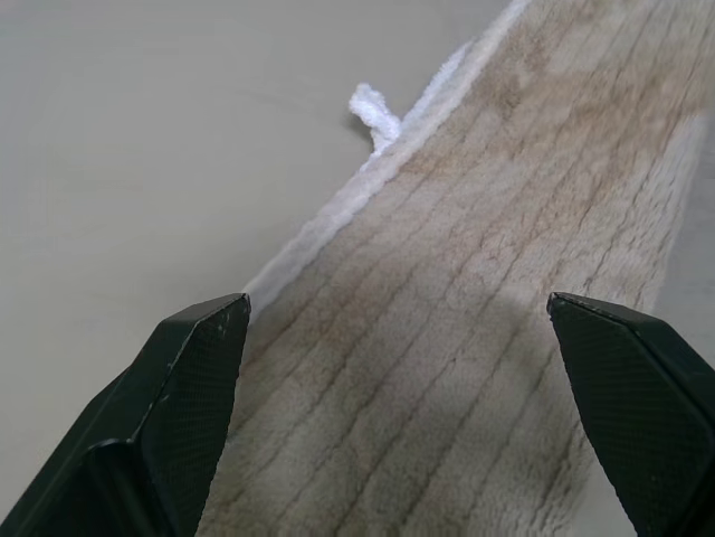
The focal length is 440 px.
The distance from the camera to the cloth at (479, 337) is 119mm.
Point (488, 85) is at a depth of 177mm.
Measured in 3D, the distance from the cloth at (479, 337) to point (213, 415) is 72mm.
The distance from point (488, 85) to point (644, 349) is 139mm.
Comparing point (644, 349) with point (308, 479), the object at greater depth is point (308, 479).
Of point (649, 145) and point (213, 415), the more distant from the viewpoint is point (649, 145).
